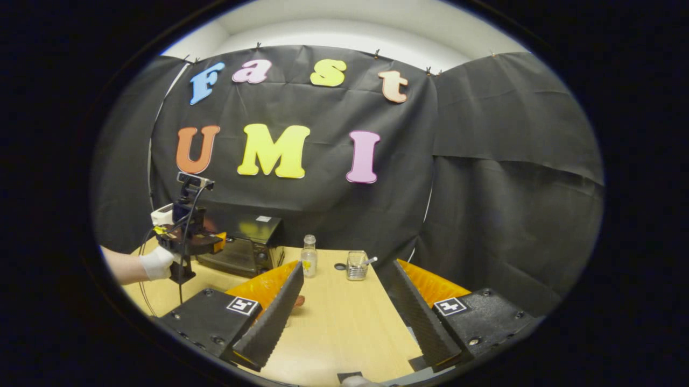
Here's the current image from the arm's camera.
Distance from camera: which is greater, the surface at 349,294 or the surface at 281,138?
Answer:
The surface at 281,138.
How far does the camera sit from the surface at 430,98? Roughly is fine.
Answer:
33 inches.
Along the viewing direction, how far away is the surface at 329,212? Roughly is fine.
Answer:
35 inches.
